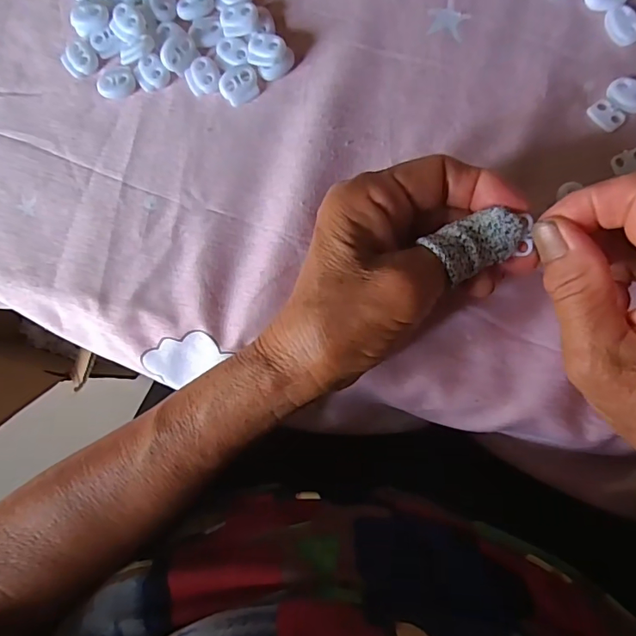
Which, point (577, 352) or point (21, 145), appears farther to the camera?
point (21, 145)

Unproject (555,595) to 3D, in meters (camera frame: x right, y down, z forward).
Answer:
(0.109, 0.127, 0.221)

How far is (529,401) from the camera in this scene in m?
0.247

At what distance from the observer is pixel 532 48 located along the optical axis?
0.271 m

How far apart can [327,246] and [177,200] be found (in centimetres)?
12.1

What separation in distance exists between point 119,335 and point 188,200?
8.8cm

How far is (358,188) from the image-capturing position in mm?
205

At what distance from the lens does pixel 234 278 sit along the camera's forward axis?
0.272m

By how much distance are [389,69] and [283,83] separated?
6.1cm

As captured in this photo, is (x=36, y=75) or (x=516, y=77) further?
(x=36, y=75)

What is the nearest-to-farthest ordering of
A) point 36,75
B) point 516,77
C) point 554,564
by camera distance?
1. point 554,564
2. point 516,77
3. point 36,75

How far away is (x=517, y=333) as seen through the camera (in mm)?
253

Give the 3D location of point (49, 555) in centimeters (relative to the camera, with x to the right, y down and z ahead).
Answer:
(-11.8, 10.5, 21.2)

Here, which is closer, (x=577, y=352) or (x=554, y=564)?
(x=577, y=352)

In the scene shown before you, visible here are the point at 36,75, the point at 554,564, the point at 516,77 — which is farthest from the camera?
the point at 36,75

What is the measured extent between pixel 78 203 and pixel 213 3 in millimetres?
143

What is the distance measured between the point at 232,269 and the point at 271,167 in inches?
2.45

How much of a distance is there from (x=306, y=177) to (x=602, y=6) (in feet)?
0.603

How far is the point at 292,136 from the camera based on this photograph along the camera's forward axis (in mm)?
277

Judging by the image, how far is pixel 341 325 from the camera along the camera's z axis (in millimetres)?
191

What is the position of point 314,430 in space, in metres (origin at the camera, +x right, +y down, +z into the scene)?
(-0.002, 0.066, 0.285)

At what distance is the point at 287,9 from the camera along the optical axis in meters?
0.288

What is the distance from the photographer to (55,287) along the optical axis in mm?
281
